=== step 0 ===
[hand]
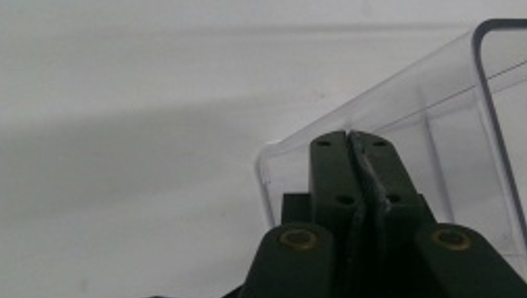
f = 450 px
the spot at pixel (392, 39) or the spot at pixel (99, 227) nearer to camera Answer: the spot at pixel (99, 227)
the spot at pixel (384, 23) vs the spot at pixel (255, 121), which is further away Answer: the spot at pixel (384, 23)
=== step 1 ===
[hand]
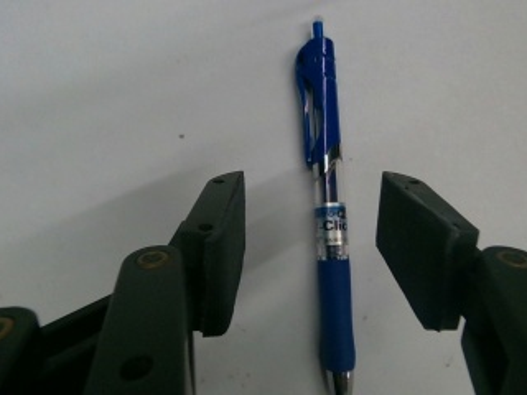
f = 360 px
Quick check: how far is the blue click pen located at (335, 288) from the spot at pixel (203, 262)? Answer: 67 millimetres
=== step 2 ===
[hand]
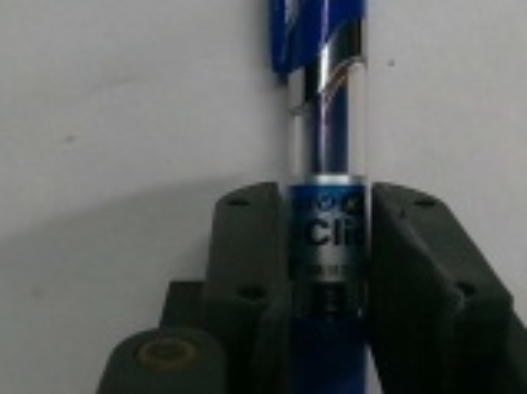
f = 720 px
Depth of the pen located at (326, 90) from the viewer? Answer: 96 millimetres
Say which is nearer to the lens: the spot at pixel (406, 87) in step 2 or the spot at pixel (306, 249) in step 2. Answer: the spot at pixel (306, 249) in step 2
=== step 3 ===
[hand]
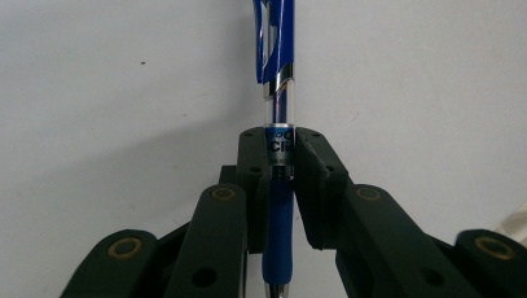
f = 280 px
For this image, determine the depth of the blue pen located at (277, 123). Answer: 95 millimetres
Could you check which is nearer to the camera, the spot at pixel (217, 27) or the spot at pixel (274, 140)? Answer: the spot at pixel (274, 140)
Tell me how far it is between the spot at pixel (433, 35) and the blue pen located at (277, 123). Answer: 130 millimetres
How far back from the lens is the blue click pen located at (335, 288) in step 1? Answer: 127 millimetres
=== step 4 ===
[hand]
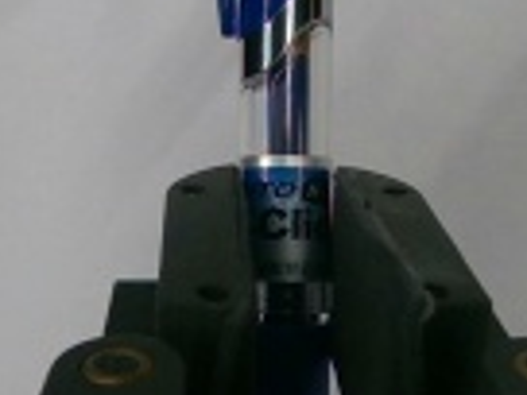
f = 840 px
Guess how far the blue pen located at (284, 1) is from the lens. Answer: 94 millimetres
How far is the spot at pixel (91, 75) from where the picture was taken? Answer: 209 millimetres
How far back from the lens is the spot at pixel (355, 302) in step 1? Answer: 136 millimetres
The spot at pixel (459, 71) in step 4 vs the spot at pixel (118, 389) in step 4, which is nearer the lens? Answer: the spot at pixel (118, 389) in step 4
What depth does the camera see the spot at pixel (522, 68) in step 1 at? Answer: 170 millimetres
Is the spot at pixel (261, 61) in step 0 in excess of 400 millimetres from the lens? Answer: no
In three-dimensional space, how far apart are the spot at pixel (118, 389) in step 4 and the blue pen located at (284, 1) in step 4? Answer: 48 millimetres
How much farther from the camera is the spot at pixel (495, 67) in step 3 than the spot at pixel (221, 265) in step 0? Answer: 27 millimetres
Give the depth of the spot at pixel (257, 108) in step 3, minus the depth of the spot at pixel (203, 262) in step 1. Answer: 55 millimetres
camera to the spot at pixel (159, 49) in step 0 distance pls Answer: 161 millimetres
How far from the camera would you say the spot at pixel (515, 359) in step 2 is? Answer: 70 millimetres
